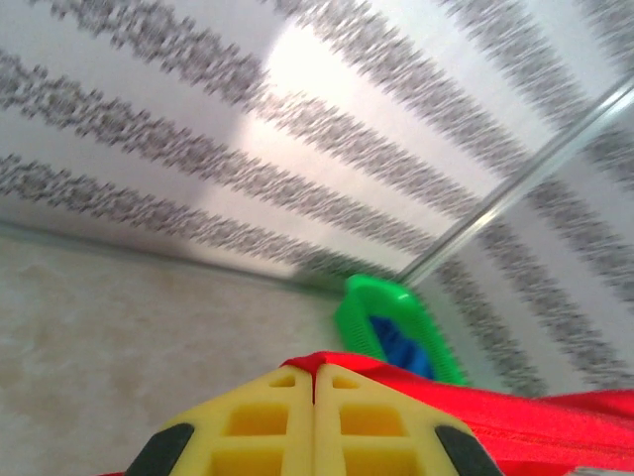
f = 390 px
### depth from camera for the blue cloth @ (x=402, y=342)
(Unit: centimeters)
81.8cm

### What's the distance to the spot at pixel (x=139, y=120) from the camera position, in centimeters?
52.2cm

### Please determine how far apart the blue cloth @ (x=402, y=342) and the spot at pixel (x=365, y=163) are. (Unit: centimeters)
38.3cm

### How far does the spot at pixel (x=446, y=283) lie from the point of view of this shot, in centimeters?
95.3cm

